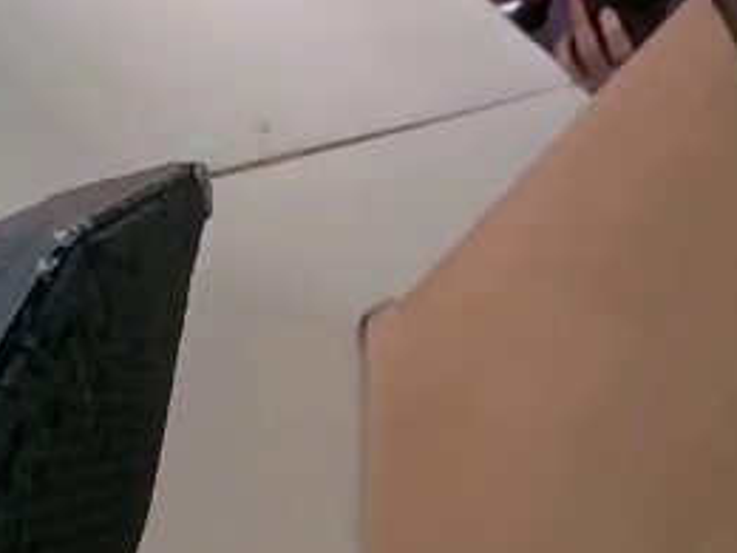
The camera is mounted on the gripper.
(1) nearer the camera? the point at (724, 429) or the point at (111, 293)
Solution: the point at (111, 293)
(2) What distance is the point at (565, 423) from the camera at in centimetres? No need to be exact.
Solution: roughly 25 centimeters
(3) Is the point at (457, 387) in excess of 50 centimeters from the lens?
Solution: no
(4) Now determine: the point at (347, 140) or the point at (469, 378), which is farther from the camera?
Solution: the point at (347, 140)
(5) I'd like the distance from the camera to the point at (718, 112). Measure in centimetres. No need to be exact.
Solution: roughly 25 centimeters
